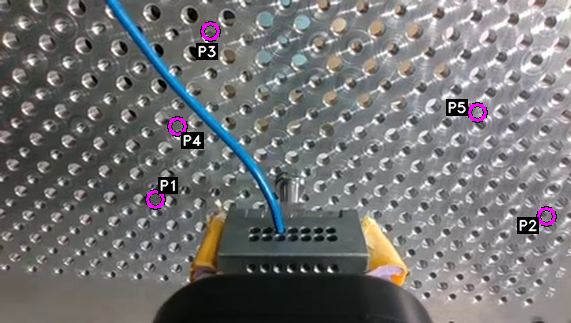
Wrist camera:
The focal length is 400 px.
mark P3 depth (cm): 22
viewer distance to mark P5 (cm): 24
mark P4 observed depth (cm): 25
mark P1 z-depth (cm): 28
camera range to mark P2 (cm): 28
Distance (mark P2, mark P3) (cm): 25
